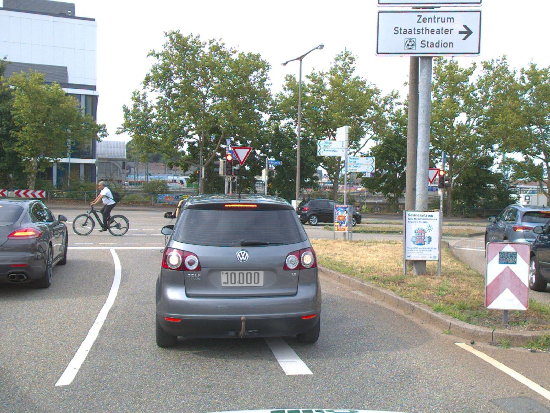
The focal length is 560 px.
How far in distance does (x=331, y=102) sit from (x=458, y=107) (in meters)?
12.5

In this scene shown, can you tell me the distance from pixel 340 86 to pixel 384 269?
35159 mm

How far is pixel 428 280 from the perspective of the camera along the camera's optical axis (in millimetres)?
9396

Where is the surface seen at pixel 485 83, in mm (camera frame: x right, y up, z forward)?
(18987, 10549, 49609)

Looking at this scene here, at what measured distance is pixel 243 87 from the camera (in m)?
41.2

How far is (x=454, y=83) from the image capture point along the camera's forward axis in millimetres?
50227

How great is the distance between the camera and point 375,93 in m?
47.1

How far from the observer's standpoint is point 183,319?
5.30 m

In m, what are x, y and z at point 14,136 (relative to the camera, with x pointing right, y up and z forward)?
(-19.20, 4.91, 41.28)

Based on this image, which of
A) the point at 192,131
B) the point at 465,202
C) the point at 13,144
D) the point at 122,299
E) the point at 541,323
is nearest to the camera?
the point at 541,323

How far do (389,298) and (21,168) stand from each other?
39.3 meters

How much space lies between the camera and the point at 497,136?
158 ft

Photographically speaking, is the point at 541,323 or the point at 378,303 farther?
the point at 378,303

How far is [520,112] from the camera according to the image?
172 feet

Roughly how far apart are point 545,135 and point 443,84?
38.3ft

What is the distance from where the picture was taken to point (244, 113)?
4638 cm

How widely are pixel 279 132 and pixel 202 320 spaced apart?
141ft

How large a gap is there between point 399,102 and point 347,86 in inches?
344

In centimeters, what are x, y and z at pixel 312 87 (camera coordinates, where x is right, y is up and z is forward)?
(316, 962, 4699)

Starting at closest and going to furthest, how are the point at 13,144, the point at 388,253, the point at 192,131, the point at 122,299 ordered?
the point at 122,299 → the point at 388,253 → the point at 13,144 → the point at 192,131

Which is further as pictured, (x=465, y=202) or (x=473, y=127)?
(x=465, y=202)

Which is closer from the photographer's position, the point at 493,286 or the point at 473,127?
the point at 493,286

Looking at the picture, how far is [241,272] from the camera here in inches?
215
